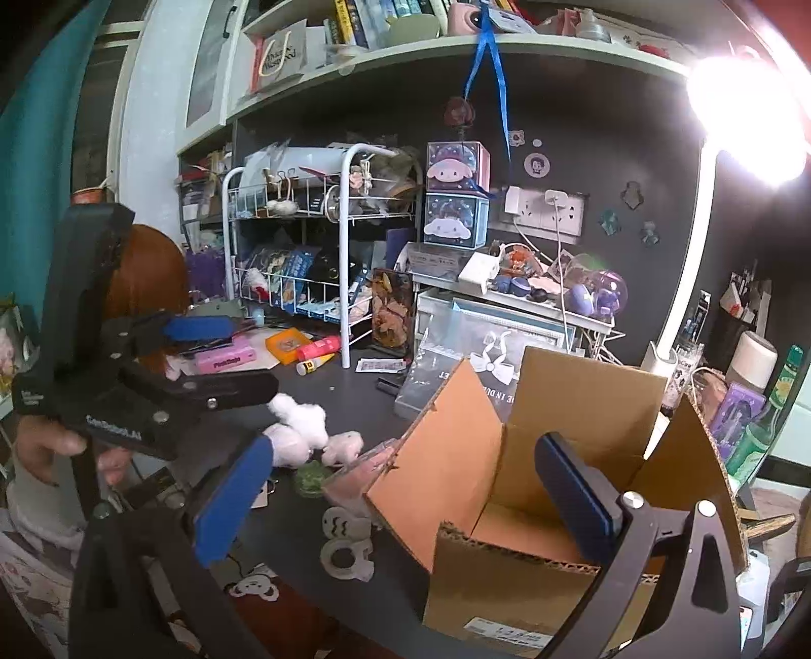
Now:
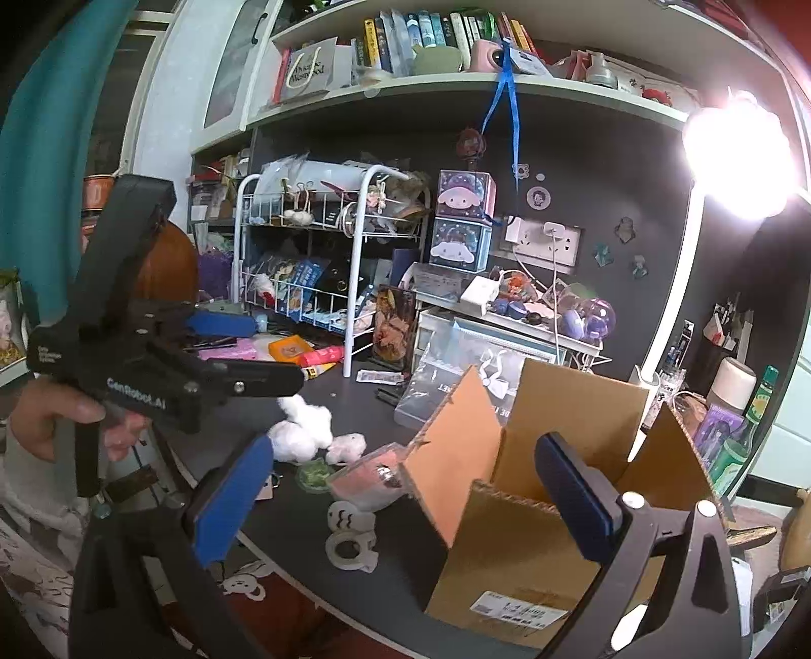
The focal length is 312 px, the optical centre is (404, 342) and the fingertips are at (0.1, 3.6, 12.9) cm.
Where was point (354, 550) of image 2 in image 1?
[351, 558]
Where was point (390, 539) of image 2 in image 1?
[386, 548]
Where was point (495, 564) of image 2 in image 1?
[480, 600]
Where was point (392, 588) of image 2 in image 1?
[392, 597]
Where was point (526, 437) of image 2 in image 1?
[530, 433]
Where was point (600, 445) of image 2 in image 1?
[612, 437]
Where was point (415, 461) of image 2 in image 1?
[381, 490]
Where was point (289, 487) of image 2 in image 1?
[287, 491]
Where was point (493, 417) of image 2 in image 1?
[491, 413]
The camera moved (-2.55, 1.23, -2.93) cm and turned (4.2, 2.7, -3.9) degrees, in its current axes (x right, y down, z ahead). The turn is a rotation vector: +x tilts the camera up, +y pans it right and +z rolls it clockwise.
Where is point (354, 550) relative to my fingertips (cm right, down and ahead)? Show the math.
In image 1: (351, 558)
Lens distortion: too large to triangulate
Depth by eye: about 24.2 cm
Right of the camera: about -4.6 cm
Down from the camera: about 19.5 cm
Offset = (right, down, depth) - fingertips = (-4.6, 19.5, 24.2) - (0.1, 3.6, 12.9) = (-4.7, 15.9, 11.3) cm
Between the fingers? no
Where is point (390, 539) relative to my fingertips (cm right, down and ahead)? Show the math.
In image 1: (386, 548)
Lens distortion: large, but it has little effect on this depth
Corrected for the turn = (386, 548) rotated by (-4.2, -2.7, 3.9) degrees = (354, 581)
Shift in y = 581 - 539 = 42 px
Pixels from centre = 581 - 342 = 239 px
Depth = (focal length * move down - pixels from centre * move ahead) / shift = (312 * 1.23 - 239 * (-2.93)) / 42 = (383.76 - (-700.27)) / 42 = 1084.03 / 42 = 25.8 cm
Right of the camera: about -1.3 cm
Down from the camera: about 19.1 cm
Offset = (right, down, depth) - fingertips = (-1.3, 19.1, 25.8) - (0.1, 3.6, 12.9) = (-1.4, 15.5, 12.9) cm
Between the fingers? no
